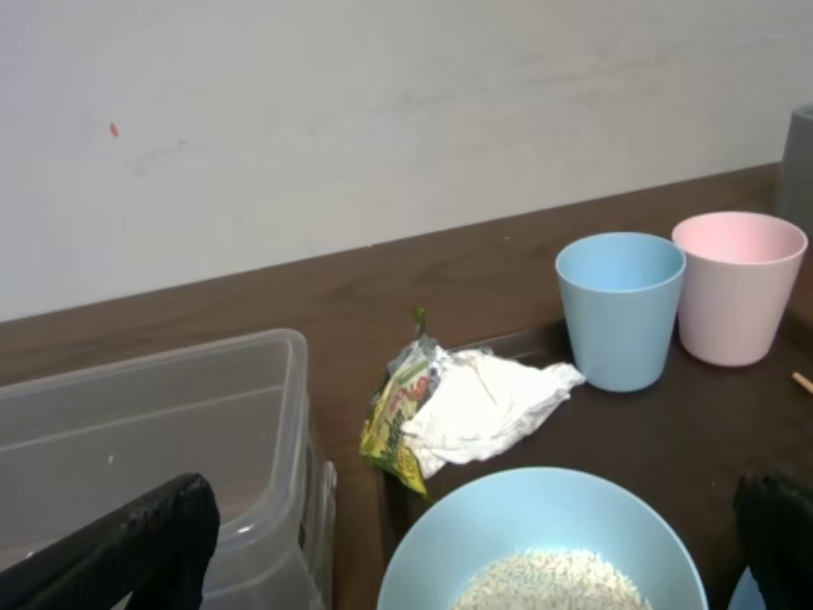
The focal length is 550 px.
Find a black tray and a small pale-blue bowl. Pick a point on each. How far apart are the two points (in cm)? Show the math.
Black tray: pixel (724, 422), depth ~ 32.3 cm
Small pale-blue bowl: pixel (525, 509), depth ~ 24.8 cm
Difference across the image ~ 12.5 cm
Depth difference = 32.3 - 24.8 = 7.5 cm
Straight-line distance = sqrt(difference across the image**2 + depth difference**2) = sqrt(12.5**2 + 7.5**2) = 14.6 cm
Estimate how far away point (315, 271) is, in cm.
57.2
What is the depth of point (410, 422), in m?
0.318
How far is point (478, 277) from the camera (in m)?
0.518
